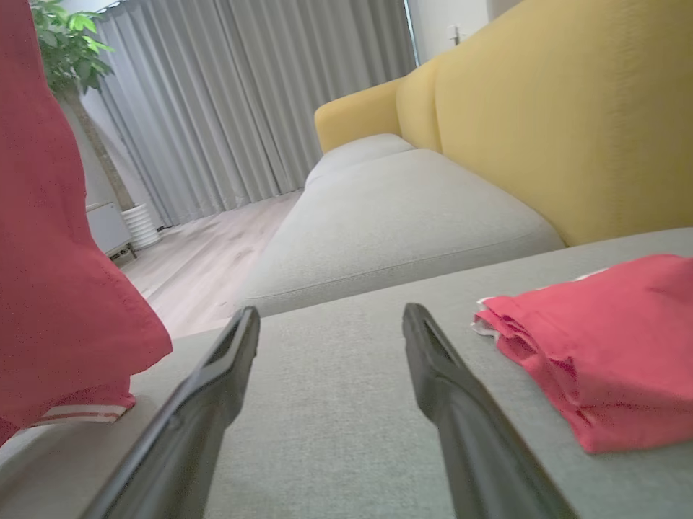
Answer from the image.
1. Would you say the spot at pixel (351, 181) lies more than 50 centimetres from where the camera is? True or false?
True
2. How far does the spot at pixel (403, 63) lie from the point of view of this shot, in cm? Just the number.
328.6
3. The spot at pixel (379, 378) closer than 20 centimetres to the lens? True or false?
False
4. How far away does the spot at pixel (333, 118) sit from the point where this was shot, in cm? Just the number.
268.2
5. depth of the spot at pixel (375, 74)
(Unit: cm) Just the number.
331.9
6. How much is the distance from the spot at pixel (379, 378) to the spot at pixel (403, 63), in cm? Just the number.
356.1
